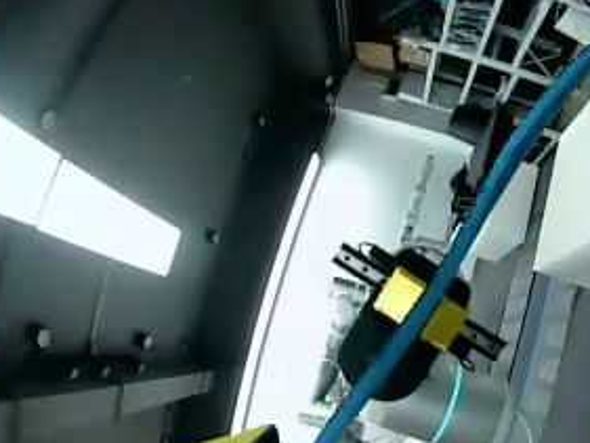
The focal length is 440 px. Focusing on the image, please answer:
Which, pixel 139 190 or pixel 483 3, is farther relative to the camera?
pixel 139 190

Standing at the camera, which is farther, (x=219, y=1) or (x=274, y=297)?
(x=274, y=297)

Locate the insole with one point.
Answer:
(465, 248)

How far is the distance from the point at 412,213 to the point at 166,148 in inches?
92.76

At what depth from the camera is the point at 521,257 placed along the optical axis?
134.4 centimetres

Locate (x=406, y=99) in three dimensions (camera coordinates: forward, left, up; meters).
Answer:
(5.147, -1.284, 1.507)

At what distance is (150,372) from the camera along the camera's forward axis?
3.754m

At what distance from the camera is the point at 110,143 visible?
3078 millimetres

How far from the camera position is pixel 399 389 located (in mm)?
309

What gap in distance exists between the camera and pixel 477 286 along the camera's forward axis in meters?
1.959

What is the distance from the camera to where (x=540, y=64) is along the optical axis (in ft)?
12.295

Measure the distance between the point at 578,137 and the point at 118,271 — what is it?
3573mm

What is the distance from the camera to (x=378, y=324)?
30.9cm

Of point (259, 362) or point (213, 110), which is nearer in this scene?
point (213, 110)

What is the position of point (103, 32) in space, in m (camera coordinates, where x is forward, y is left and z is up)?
(2.576, 1.365, 1.240)

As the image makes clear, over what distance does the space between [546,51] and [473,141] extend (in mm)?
1273

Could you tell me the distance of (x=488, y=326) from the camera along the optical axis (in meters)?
1.516

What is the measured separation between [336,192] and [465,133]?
5.354 ft
